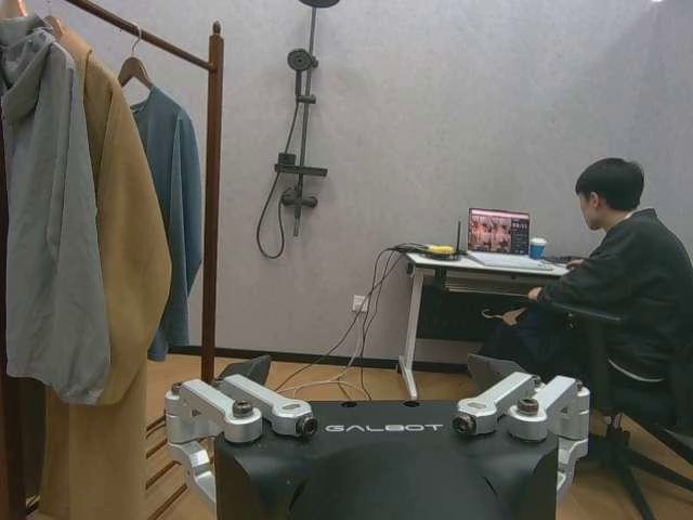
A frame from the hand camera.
camera-to-surface at <289, 143> distance (m): 2.27
the surface at <374, 324> depth from viewpoint (m): 2.47
depth at the surface at <324, 298> (m): 2.44
line length the surface at <204, 88> to the surface at <289, 143> (m): 0.52
farther one between the surface at <158, 151> and the surface at <204, 88>: surface at <204, 88>
